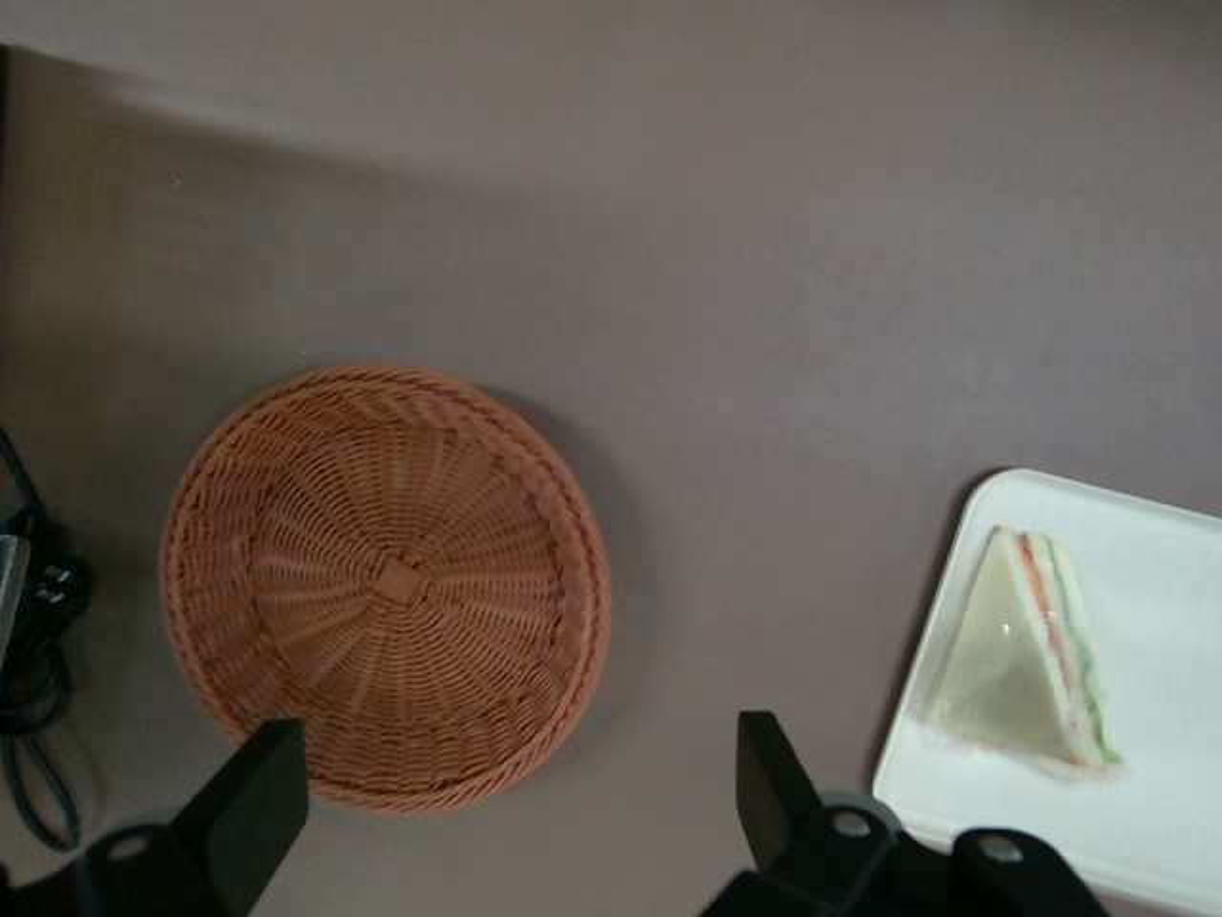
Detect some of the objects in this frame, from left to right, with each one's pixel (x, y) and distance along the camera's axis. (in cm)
brown wicker basket: [394, 562], 50.3 cm
white rectangular tray: [1152, 572], 48.6 cm

